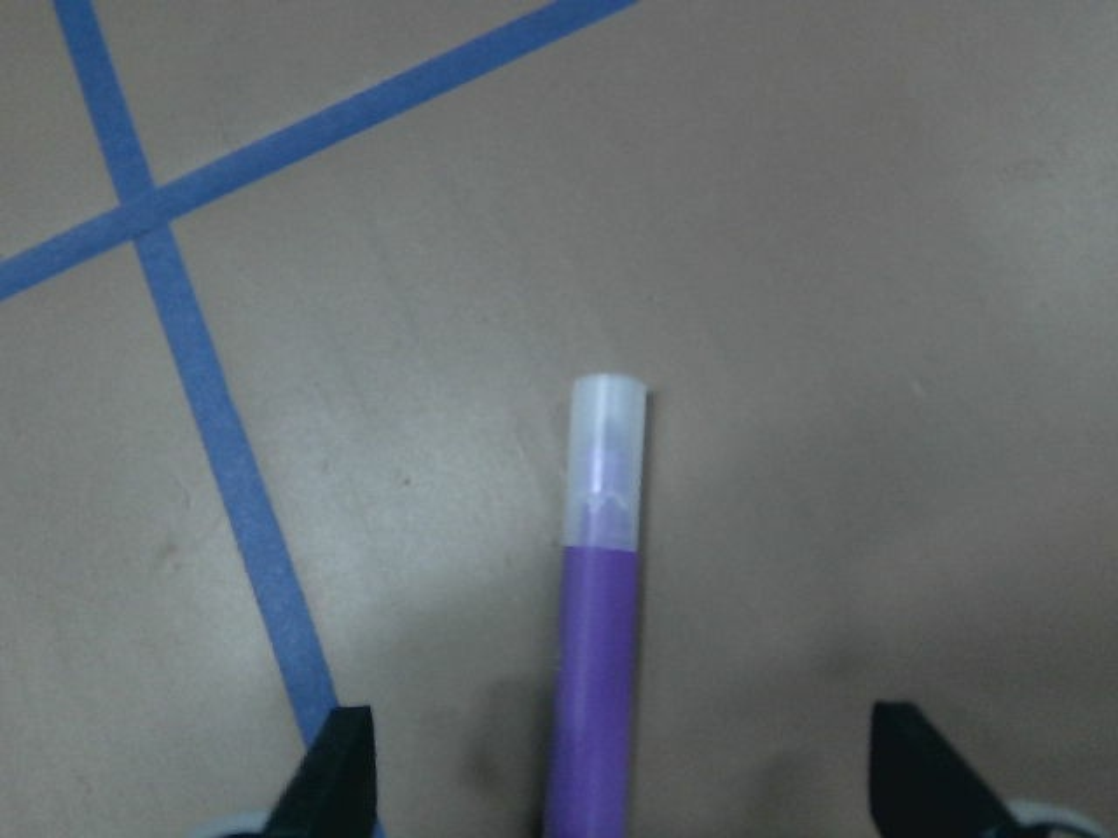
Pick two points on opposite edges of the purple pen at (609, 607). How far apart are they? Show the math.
Actual size ≈ 1.5 cm
Edge pixels: (562, 604), (637, 609)
Apparent size = √((637 − 562)² + (609 − 604)²) = 75 px
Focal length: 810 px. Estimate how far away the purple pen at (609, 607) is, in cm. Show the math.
Depth = focal length × actual size / apparent size = 810 × 1.5 / 75 = 16.2 cm
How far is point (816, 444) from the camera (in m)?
0.17
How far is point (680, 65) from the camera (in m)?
0.19
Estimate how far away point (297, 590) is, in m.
0.18
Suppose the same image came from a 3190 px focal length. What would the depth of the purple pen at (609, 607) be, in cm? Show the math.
Depth = focal length × actual size / apparent size = 3190 × 1.5 / 75 = 63.8 cm
